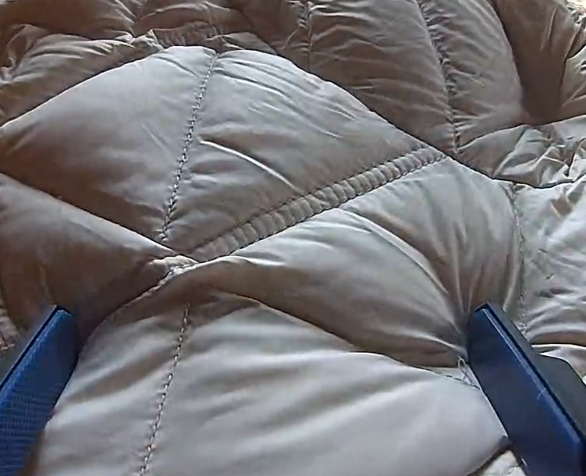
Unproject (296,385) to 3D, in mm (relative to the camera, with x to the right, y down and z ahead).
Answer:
(1, 29, 92)

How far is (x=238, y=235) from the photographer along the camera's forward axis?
114 mm

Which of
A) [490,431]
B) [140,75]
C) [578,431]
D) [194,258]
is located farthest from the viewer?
[140,75]

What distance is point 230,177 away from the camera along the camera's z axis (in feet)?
0.395

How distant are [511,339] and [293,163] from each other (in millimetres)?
70

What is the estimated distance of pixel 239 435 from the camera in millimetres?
85

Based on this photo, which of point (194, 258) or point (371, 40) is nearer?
point (194, 258)

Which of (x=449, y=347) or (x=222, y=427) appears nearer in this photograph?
(x=222, y=427)

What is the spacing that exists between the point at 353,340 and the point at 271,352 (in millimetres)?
19

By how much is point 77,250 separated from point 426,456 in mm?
90

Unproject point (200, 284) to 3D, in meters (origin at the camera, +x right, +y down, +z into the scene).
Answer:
(-0.020, 0.010, 0.105)

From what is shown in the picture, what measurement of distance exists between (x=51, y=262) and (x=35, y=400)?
0.118ft

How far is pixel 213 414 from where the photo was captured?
8.9cm

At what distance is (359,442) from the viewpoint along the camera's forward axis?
3.31 inches

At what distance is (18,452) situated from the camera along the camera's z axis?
0.254 ft

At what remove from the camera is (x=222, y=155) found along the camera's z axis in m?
0.123

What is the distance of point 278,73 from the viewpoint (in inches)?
5.73

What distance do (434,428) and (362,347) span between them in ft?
0.081

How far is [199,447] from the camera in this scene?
8.5 centimetres

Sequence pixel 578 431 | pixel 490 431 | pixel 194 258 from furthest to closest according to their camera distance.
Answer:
pixel 194 258 → pixel 490 431 → pixel 578 431

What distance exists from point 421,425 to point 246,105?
0.097 metres

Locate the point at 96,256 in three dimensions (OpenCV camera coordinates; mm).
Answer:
(-46, 5, 108)

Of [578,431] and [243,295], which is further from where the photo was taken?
[243,295]
